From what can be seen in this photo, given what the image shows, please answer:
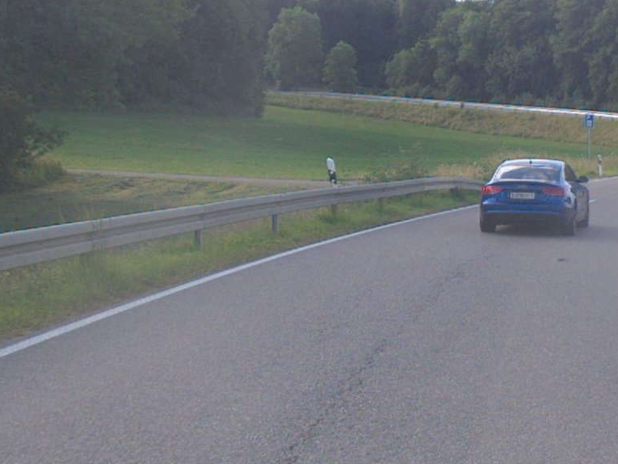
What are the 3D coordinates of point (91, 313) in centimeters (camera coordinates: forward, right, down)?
(1203, -190, 68)

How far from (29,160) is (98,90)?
3383 mm

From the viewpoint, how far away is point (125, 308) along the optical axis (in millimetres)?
12339

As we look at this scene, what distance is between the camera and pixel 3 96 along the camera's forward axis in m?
43.5

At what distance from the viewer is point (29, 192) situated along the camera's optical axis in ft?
160

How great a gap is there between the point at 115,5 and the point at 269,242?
105 feet

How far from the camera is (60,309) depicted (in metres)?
12.1

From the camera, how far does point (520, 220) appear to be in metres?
23.2

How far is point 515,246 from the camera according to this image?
20906 mm

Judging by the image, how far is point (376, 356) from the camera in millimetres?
9894

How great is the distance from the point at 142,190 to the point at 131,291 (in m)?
38.1

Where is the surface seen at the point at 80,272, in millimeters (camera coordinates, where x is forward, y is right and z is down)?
(13593, -2266, 382)

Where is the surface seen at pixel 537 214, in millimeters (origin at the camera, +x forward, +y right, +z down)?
(22989, 4062, -287)

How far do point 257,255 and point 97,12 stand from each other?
28.8 m

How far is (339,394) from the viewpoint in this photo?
27.2 feet

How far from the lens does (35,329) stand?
36.0 feet
